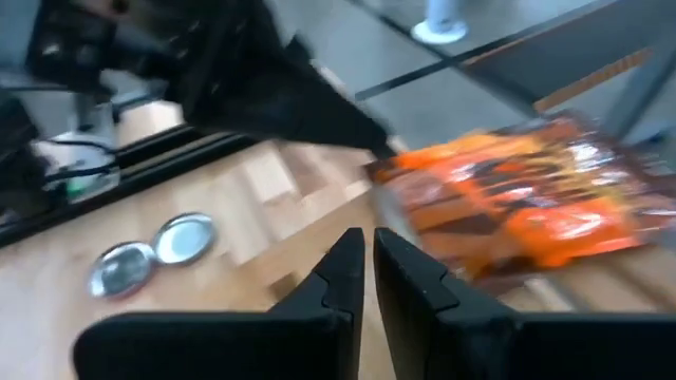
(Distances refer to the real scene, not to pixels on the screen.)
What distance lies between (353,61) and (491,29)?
87.2 centimetres

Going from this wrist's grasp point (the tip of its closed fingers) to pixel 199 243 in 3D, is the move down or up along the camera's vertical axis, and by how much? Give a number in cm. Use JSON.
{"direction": "down", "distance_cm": 3.8}

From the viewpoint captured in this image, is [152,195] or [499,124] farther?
[499,124]

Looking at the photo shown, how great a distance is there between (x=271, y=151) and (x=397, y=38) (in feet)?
6.226

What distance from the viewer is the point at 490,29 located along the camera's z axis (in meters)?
2.035

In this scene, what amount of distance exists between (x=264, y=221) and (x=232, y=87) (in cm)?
23.8

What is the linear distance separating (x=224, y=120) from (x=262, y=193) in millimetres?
252

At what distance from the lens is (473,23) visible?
2.101 m

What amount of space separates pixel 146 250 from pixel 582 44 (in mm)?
2305

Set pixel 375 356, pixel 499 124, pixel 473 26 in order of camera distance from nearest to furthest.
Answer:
pixel 375 356
pixel 499 124
pixel 473 26

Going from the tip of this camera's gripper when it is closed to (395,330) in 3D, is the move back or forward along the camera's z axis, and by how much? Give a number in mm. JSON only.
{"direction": "back", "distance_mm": 26}

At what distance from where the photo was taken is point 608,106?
59.42 inches

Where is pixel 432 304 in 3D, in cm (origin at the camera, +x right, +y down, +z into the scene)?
(1.7, 2.1, 6.2)

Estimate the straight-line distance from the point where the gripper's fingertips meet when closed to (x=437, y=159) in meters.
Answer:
0.051

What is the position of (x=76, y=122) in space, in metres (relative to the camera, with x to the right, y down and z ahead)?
(-0.356, -0.089, 0.464)

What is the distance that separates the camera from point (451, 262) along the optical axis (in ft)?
0.370

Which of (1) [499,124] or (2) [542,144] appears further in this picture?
(1) [499,124]

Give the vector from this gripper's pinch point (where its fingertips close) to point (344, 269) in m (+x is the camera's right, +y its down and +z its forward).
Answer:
(-0.009, -0.001, -0.034)

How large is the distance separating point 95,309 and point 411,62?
1.868 metres

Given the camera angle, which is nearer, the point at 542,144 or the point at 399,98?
the point at 542,144

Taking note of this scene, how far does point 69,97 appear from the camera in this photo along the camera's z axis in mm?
476

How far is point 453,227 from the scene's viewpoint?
115 mm

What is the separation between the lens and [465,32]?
2.035 m

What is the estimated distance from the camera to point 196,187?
1.329 feet

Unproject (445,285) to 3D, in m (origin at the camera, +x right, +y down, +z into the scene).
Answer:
(0.022, 0.019, 0.068)

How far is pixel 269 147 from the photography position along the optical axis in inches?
17.24

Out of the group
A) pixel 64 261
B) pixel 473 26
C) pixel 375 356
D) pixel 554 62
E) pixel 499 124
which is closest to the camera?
pixel 375 356
